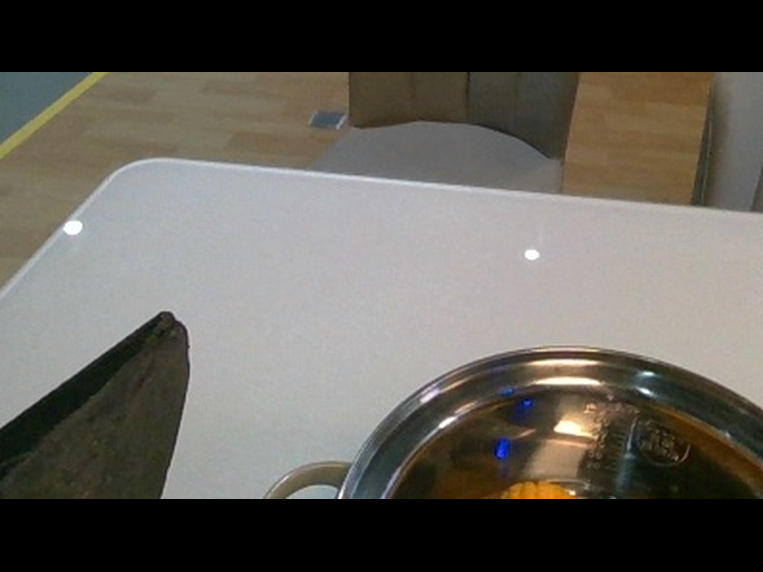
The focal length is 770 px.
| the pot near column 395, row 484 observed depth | 34.8 cm |
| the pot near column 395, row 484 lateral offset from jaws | left 2.4 cm |
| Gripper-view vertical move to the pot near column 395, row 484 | down |
